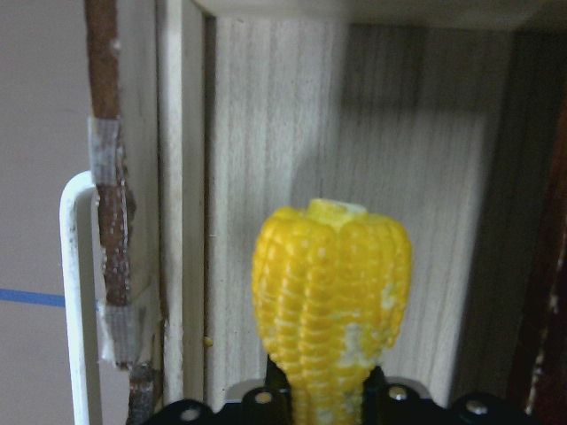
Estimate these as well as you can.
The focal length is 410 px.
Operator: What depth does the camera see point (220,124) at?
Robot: 7.9 inches.
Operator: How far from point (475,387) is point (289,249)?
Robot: 7.0 inches.
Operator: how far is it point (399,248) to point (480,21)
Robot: 4.8 inches.
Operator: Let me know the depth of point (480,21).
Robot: 7.1 inches.
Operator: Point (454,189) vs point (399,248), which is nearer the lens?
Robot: Point (399,248).
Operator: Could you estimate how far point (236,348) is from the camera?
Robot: 8.9 inches.
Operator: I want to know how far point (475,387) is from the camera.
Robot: 9.1 inches.
